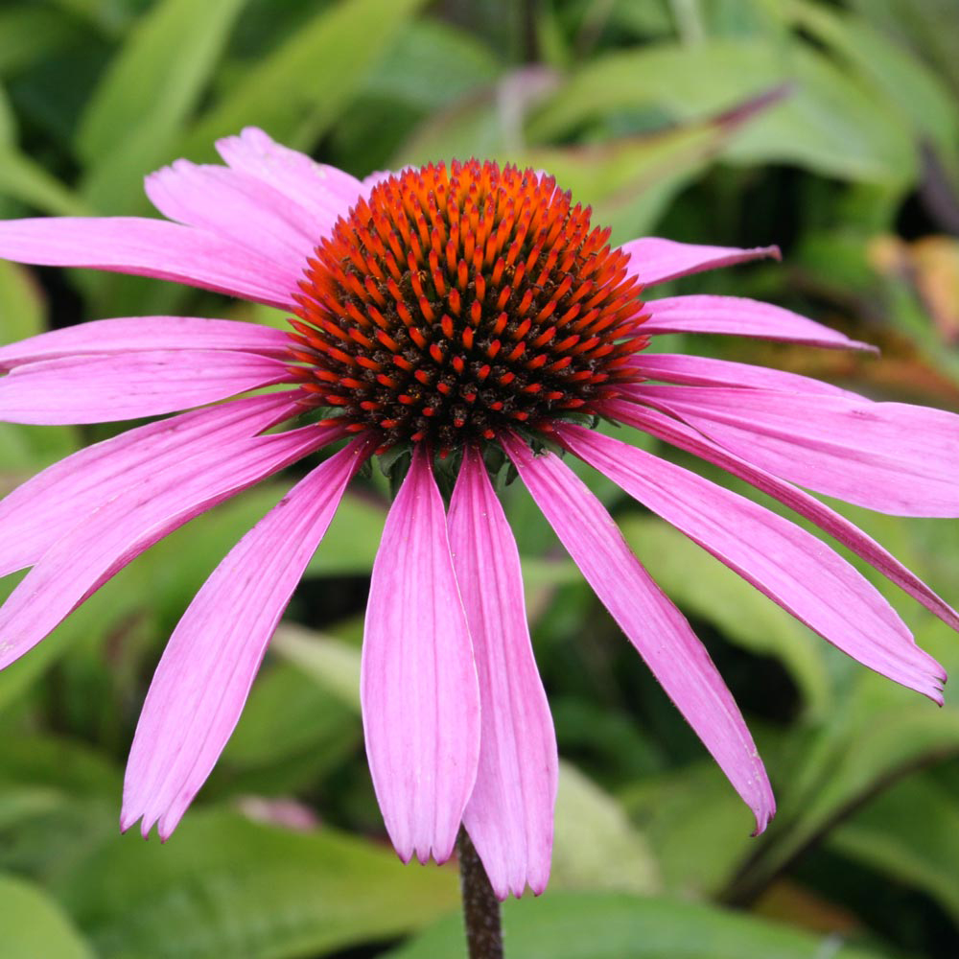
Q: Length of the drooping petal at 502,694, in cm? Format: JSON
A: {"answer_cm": 4.0}
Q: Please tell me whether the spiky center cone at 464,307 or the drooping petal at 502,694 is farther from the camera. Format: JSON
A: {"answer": "spiky center cone"}
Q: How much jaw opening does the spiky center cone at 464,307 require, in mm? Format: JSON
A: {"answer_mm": 37}
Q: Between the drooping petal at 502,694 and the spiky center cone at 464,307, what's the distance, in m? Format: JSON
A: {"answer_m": 0.048}
